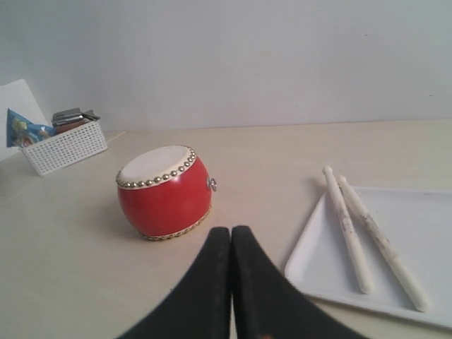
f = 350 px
Input: If the drumstick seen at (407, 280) and the red drum traded places in a tray, with the drumstick moving to where the red drum is, which way in the image would the drumstick move, left or right? Return JSON.
Output: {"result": "left"}
Input: If the items were numbered upward starting from the bottom of the picture, which of the red drum or the drumstick gets the larger number? Return JSON.
Output: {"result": "the red drum"}
Input: If a box is put right beside the red drum on its left-hand side in the picture, is it horizontally closer to the drumstick than the red drum is? Return JSON.
Output: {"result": "no"}
Input: Someone directly in front of the camera, looking back at it, wants to face the white basket seen at (83, 141). Should they turn left or right? Return JSON.
Output: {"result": "right"}
Input: Moving your eyes downward from the top of the picture, which do you hit first: the red drum or the drumstick? Return JSON.
Output: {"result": "the red drum"}
Input: One statement says the white basket seen at (83, 141) is right of the image centre; another says it is left. Which should be accepted, the first or the second? Return JSON.
Output: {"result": "the second"}
